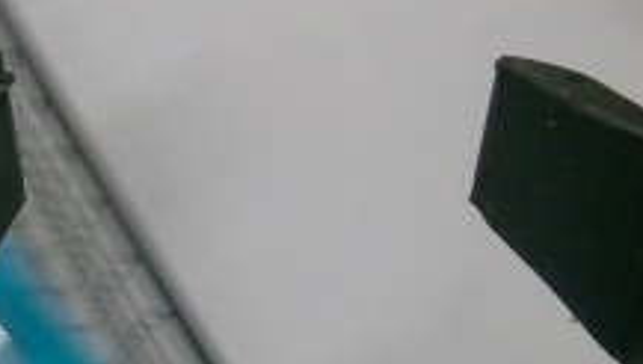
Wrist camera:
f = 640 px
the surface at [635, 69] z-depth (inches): 13.4
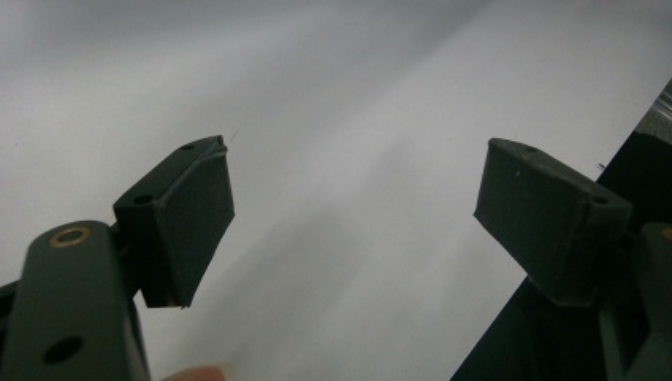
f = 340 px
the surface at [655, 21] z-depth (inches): 8.3
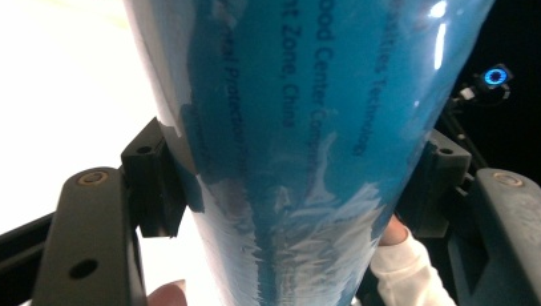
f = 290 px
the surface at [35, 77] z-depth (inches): 11.3
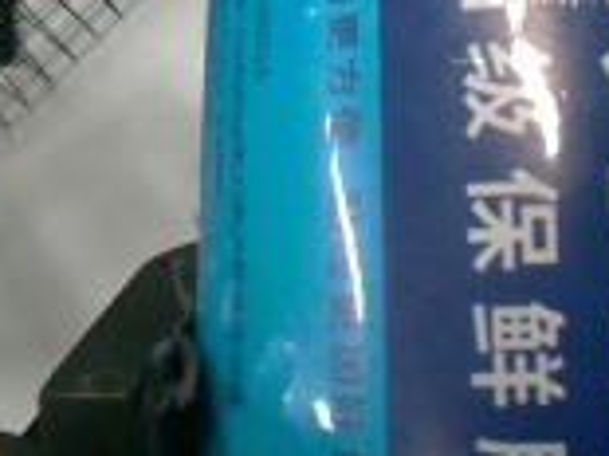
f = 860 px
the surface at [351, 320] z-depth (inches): 2.4
